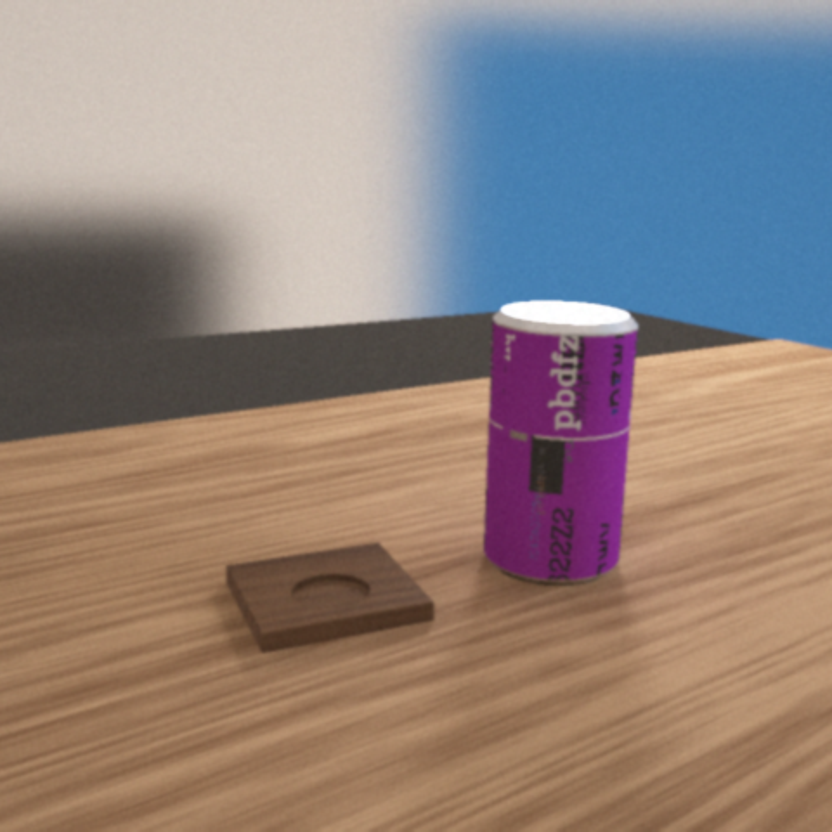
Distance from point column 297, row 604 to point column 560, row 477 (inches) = 4.9
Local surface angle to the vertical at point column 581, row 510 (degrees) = 0
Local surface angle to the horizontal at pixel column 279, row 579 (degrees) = 0
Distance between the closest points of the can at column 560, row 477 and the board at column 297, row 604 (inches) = 1.7
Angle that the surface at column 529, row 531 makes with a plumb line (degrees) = 0
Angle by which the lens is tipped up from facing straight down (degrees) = 75
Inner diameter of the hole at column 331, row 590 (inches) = 1.3
